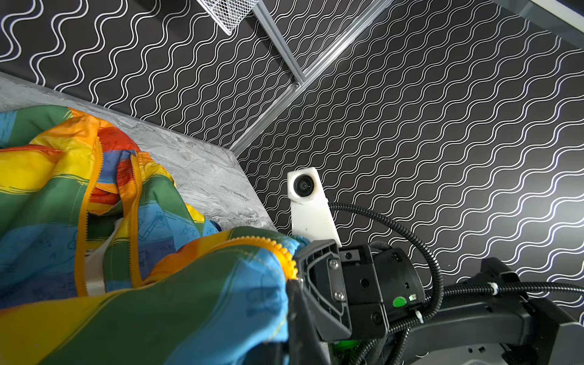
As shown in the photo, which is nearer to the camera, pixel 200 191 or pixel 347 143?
pixel 200 191

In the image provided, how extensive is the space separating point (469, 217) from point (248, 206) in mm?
629

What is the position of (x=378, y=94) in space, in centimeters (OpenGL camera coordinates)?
(30.3, 24.0, -67.7)

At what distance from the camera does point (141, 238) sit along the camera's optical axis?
0.268 meters

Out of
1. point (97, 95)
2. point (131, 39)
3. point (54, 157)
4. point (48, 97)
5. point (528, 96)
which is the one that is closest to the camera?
point (54, 157)

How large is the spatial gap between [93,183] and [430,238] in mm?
729

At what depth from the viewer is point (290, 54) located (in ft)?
1.973

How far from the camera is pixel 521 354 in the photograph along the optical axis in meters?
0.236

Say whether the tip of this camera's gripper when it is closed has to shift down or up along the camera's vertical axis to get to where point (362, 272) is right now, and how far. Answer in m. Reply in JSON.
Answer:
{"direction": "down", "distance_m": 0.029}

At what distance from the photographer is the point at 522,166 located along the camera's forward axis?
504mm

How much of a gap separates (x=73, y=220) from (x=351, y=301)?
0.311 metres

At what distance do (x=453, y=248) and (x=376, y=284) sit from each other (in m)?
0.540

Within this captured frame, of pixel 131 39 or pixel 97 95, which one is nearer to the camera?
pixel 131 39

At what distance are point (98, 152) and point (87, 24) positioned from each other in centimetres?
28.8

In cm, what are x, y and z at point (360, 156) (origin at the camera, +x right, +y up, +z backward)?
(24.2, 4.8, -67.8)

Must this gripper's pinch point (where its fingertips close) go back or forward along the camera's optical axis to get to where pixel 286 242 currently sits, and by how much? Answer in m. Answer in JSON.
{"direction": "forward", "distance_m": 0.019}

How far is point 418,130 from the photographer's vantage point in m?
0.613

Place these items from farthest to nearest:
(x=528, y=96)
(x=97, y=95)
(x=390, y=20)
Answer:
1. (x=390, y=20)
2. (x=528, y=96)
3. (x=97, y=95)

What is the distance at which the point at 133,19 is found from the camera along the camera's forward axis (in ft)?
1.301

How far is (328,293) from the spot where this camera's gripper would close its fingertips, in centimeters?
7.2

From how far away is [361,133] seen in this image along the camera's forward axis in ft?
2.250

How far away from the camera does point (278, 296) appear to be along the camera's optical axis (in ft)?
0.252

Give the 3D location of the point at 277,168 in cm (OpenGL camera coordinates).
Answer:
(-4.0, 1.3, -80.7)

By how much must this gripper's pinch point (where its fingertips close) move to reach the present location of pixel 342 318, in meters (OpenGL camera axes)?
(0.040, -0.045, -0.049)

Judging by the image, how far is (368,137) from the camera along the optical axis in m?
0.674

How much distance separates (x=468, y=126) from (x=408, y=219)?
28.7cm

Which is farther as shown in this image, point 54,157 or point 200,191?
point 200,191
